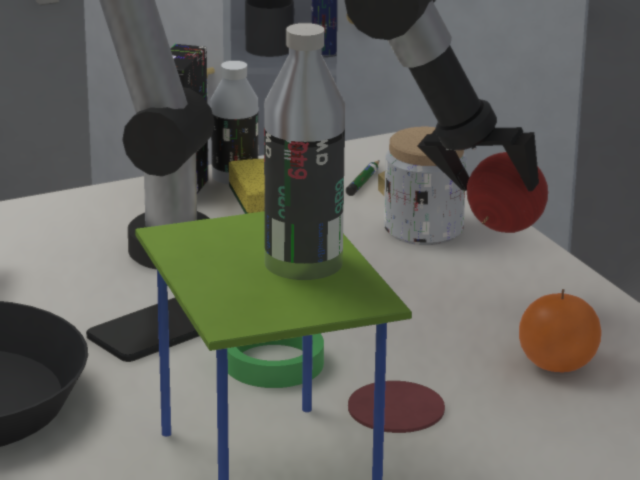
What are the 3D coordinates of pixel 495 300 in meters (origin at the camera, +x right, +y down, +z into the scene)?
(0.183, 0.063, 1.973)

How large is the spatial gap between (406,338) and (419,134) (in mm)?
296

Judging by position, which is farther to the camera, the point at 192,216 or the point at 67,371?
the point at 192,216

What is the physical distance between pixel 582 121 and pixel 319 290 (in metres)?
2.87

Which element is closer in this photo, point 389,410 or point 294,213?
point 294,213

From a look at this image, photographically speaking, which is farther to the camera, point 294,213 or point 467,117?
point 467,117

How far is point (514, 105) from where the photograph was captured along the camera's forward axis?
3267 mm

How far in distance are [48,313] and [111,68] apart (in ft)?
4.62

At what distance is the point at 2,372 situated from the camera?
1.81 meters

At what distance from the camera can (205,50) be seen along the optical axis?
2178 mm

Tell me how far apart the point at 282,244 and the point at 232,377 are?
0.979 ft

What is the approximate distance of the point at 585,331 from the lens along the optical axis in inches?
70.76

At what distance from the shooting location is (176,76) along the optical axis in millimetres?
1980

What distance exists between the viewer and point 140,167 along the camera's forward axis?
1991 mm

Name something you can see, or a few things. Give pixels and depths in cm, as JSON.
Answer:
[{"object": "marker", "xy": [362, 178], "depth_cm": 223.3}, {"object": "coaster", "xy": [401, 406], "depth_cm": 176.4}]

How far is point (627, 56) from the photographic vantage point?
4.74 metres

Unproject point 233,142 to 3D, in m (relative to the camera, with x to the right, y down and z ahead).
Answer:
(-0.101, -0.114, 2.218)

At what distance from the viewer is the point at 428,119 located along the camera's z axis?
3282mm
